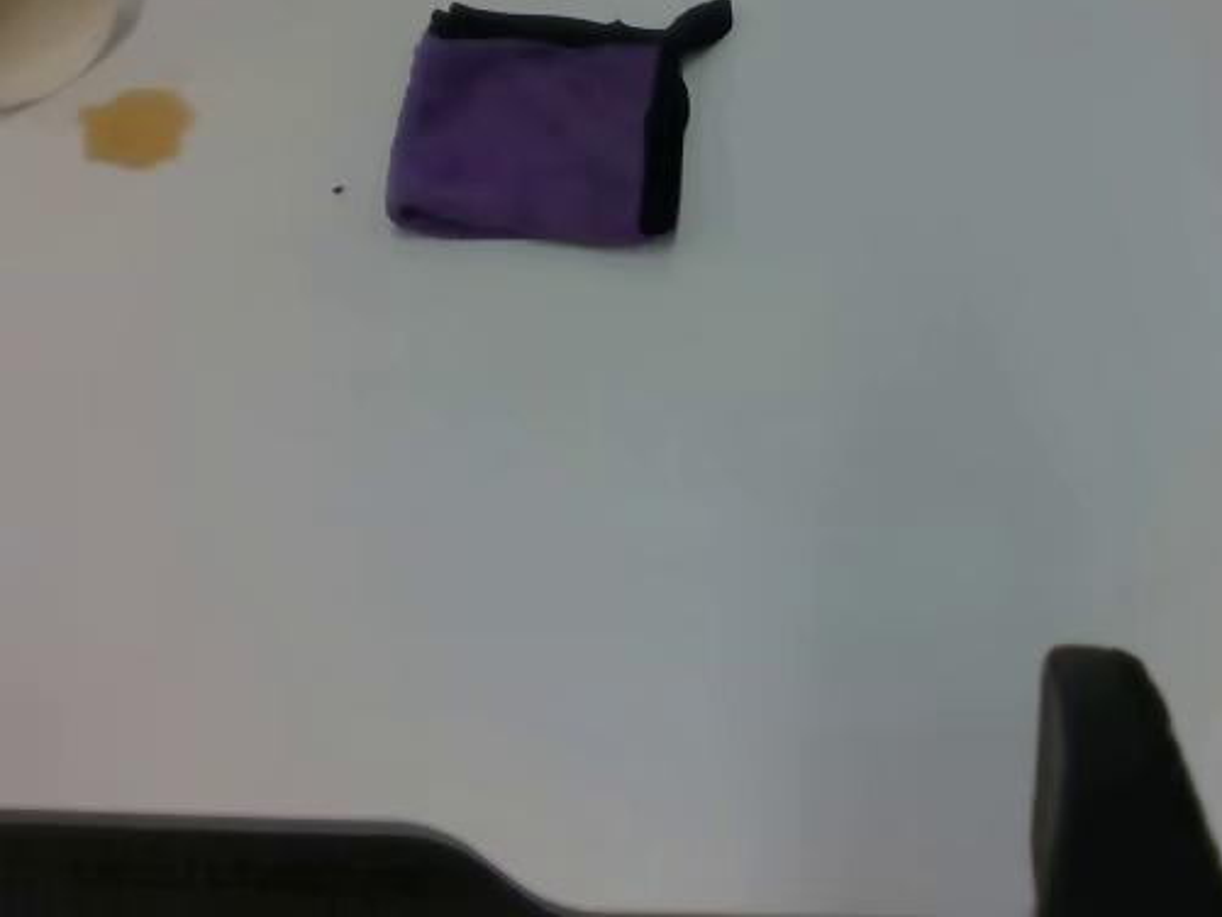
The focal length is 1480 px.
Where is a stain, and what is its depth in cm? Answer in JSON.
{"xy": [132, 130], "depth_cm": 59.7}
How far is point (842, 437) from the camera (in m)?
0.53
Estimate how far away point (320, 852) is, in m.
0.46
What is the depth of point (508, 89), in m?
0.59
